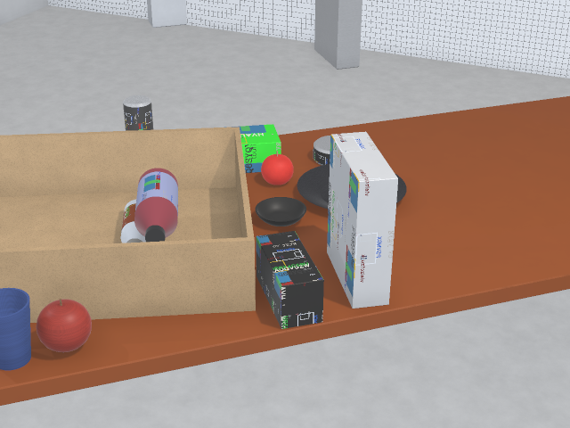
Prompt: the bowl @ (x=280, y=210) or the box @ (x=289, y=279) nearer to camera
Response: The box.

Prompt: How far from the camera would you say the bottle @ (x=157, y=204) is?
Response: 1.36 metres.

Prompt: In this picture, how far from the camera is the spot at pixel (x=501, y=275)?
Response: 1.38 metres.

